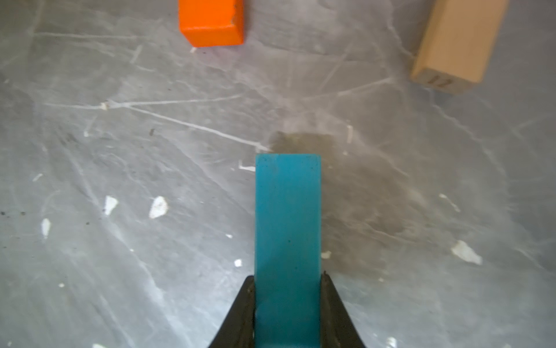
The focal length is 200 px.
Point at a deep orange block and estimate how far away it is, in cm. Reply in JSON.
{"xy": [211, 19], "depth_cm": 9.5}
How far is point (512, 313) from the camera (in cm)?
10.1
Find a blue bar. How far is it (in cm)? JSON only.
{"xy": [298, 279], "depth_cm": 8.1}
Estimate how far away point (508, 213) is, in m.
0.101
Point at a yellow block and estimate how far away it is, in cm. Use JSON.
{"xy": [464, 22], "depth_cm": 8.8}
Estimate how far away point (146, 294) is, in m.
0.113
